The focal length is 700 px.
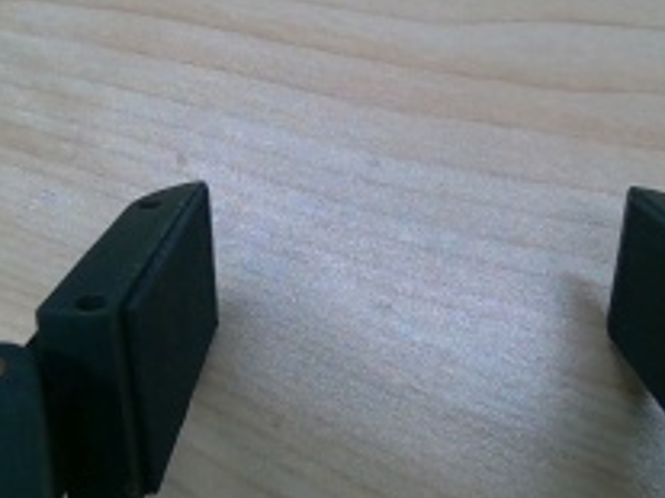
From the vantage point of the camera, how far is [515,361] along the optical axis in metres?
0.105

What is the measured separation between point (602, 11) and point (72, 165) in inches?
4.14

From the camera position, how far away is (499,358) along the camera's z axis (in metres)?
0.105

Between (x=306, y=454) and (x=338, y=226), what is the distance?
0.036m

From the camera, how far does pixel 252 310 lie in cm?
11.0

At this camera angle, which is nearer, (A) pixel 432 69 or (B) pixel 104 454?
(B) pixel 104 454

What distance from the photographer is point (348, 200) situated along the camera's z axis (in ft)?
0.386

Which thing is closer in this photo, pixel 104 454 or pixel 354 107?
pixel 104 454

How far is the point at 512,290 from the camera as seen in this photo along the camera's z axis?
110 mm

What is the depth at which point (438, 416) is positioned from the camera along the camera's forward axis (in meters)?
0.102

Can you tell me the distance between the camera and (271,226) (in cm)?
11.6

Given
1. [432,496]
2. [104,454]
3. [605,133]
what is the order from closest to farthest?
1. [104,454]
2. [432,496]
3. [605,133]

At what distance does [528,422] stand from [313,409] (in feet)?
0.102

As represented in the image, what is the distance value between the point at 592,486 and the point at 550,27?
8.5 centimetres

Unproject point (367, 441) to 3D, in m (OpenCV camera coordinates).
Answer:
(0.005, 0.027, 0.101)

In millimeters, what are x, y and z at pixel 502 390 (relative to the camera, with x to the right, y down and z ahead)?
(25, 21, 103)

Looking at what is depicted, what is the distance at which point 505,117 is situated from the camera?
0.124m

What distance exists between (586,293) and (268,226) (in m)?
0.052

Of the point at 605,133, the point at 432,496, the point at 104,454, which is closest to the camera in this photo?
the point at 104,454

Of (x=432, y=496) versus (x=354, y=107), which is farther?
(x=354, y=107)

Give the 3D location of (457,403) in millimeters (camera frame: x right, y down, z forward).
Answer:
(18, 22, 103)

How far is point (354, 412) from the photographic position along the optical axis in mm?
103

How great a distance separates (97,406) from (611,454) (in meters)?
0.071
